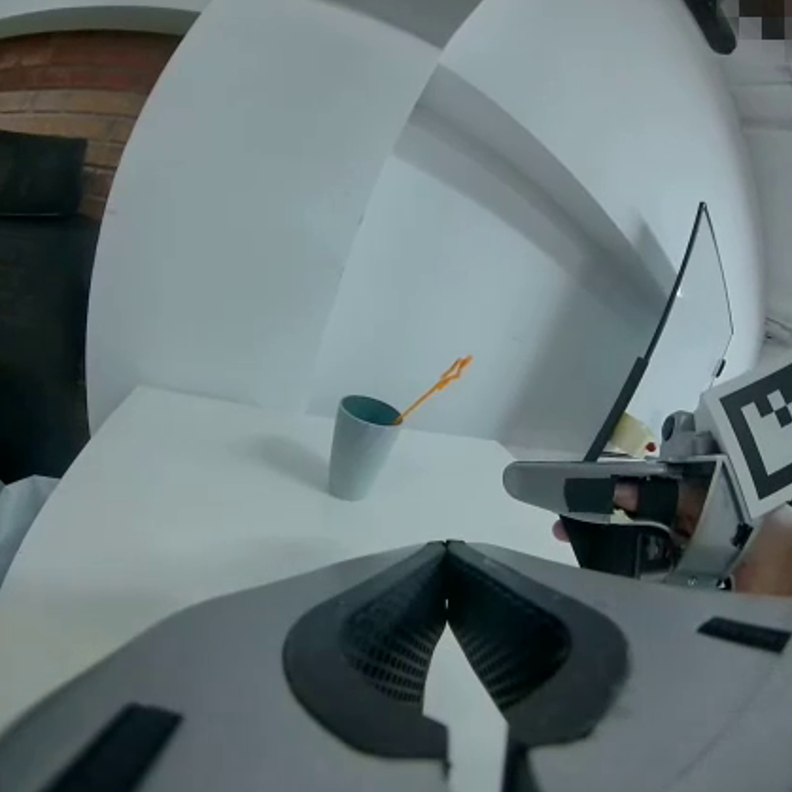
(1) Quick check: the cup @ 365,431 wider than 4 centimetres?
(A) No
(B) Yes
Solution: (B)
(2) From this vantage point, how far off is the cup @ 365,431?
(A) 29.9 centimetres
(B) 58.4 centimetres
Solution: (A)
